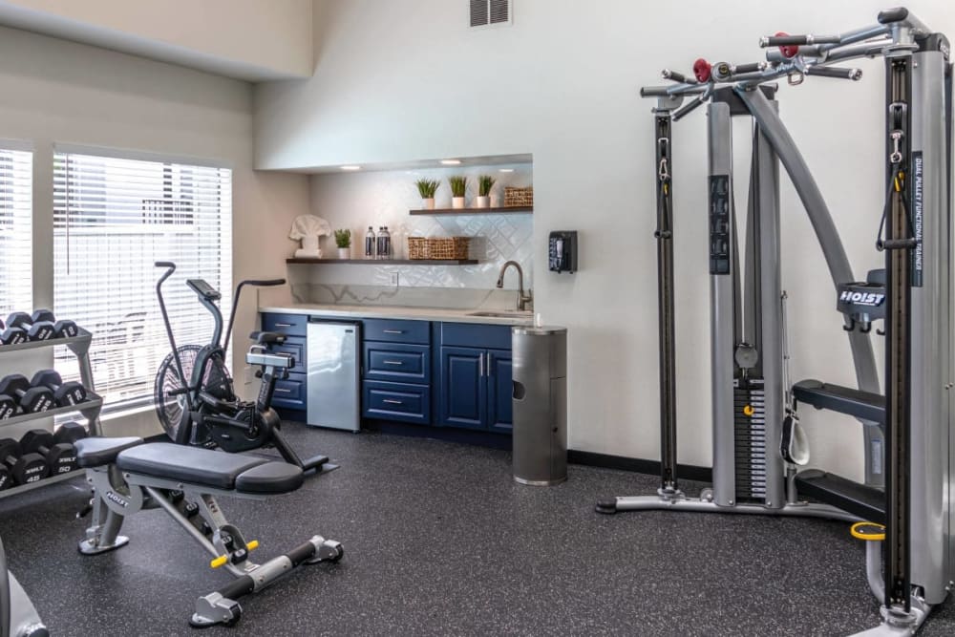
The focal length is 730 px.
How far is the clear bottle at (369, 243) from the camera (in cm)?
613.7
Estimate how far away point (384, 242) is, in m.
6.06
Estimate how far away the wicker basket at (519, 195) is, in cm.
531.6
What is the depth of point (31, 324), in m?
4.09
